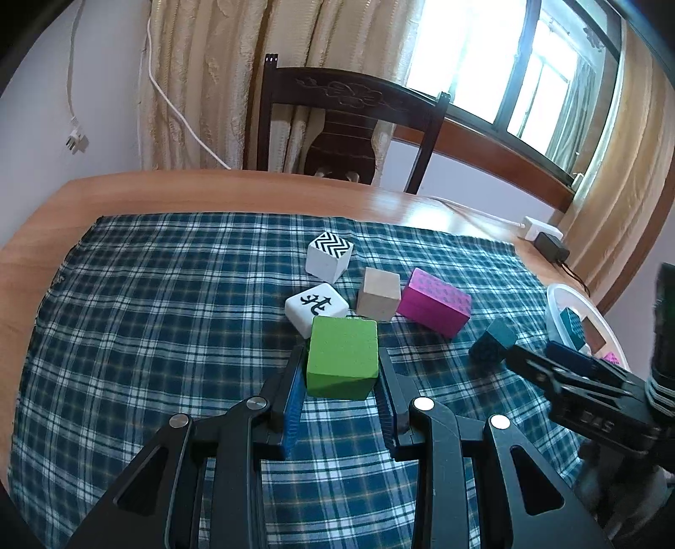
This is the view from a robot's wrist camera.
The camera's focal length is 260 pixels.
What's the camera depth reading for point (x=117, y=335)? (in centimeters) Reply in plain English.
Point (x=117, y=335) sits about 14.1 centimetres away.
Range to the green cube? (in centimeters) Reply in plain English.
10.5 centimetres, roughly.
At which pixel can you see the zigzag-topped white cube, and how far away, in centimeters?
(x=330, y=256), 21.4 centimetres
Estimate the true distance between point (x=241, y=115) and the plaid cloth at (x=169, y=338). (in centimeters) Reply in plain English.
About 53.9 centimetres apart.
